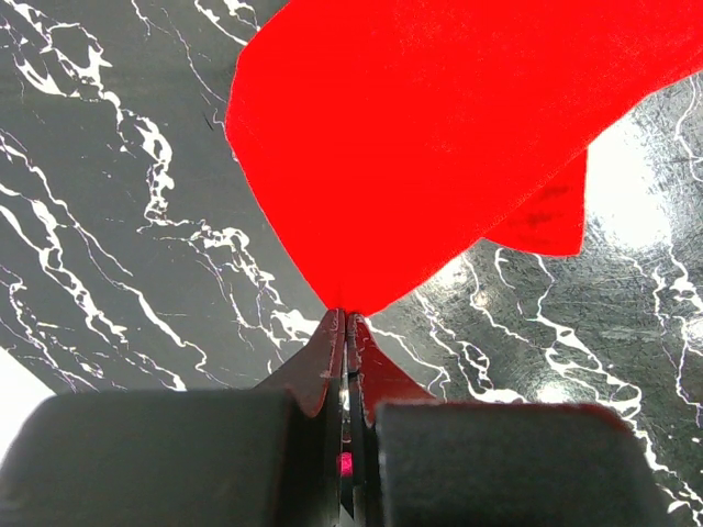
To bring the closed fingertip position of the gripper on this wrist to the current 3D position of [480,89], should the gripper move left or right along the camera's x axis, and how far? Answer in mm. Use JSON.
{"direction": "right", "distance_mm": 59}

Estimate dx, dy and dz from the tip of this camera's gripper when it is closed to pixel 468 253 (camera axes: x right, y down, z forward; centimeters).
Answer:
(6.9, -2.8, 10.1)

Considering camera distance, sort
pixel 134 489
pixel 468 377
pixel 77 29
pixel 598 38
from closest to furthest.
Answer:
1. pixel 134 489
2. pixel 598 38
3. pixel 77 29
4. pixel 468 377

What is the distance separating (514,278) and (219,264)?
18.7 cm

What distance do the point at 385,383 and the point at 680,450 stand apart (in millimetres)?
312

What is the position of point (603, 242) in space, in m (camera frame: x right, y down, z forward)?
(0.138, -0.014, 0.234)

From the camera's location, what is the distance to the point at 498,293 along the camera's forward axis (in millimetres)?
259

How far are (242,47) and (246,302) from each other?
0.514 feet

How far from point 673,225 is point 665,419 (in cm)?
13.8

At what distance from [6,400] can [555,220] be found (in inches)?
18.67

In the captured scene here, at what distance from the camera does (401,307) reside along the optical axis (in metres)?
0.274

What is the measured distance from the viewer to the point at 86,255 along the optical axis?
29.9cm

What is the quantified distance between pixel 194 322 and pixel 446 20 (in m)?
0.247

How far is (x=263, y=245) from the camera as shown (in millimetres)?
271

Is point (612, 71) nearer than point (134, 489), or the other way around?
point (134, 489)

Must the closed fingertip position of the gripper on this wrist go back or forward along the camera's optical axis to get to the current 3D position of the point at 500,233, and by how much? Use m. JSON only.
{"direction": "forward", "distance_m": 0.088}

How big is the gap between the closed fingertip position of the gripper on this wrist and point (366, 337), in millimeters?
32

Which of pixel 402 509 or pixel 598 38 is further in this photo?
pixel 598 38

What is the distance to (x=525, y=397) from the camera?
0.289 metres

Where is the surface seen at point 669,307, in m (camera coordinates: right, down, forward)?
(0.183, 0.023, 0.245)

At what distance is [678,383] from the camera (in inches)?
10.43

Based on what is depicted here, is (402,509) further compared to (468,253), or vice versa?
(468,253)

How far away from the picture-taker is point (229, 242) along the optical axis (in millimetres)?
275

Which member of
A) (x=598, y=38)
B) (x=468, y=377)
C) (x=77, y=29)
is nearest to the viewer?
(x=598, y=38)

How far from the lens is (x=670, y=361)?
0.259 metres

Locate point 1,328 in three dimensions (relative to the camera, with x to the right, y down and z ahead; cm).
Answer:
(-28.6, 5.0, 34.5)

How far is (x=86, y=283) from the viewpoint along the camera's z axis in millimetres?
310
